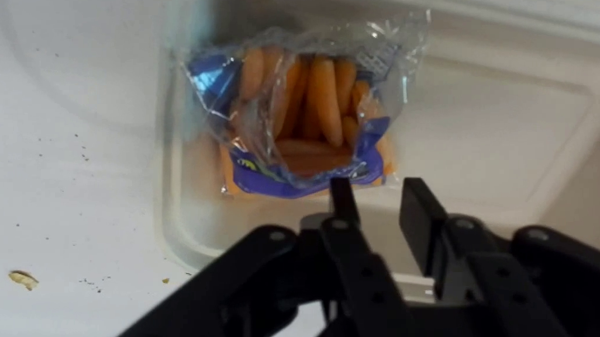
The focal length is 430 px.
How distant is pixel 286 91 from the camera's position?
0.18m

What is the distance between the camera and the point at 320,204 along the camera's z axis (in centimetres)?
25.5

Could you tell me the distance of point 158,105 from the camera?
0.21 meters

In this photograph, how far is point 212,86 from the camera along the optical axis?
178 mm

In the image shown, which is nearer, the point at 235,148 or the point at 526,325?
the point at 526,325

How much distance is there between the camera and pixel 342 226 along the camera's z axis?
127mm

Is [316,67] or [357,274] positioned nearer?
[357,274]

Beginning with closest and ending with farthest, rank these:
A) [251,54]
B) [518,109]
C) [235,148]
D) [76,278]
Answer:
[251,54], [235,148], [518,109], [76,278]

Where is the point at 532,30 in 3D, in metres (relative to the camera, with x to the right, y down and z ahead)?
(0.104, -0.062, 0.193)

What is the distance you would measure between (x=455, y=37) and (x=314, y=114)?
0.07m

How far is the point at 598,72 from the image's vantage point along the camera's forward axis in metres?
0.21

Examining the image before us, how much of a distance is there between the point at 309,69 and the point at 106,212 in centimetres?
15.4

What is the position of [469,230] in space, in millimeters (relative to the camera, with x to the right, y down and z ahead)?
(49, 18, 125)

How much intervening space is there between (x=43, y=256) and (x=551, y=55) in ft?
1.03

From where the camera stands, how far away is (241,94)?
0.18 metres

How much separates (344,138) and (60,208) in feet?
0.57

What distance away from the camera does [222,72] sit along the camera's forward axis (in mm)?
175
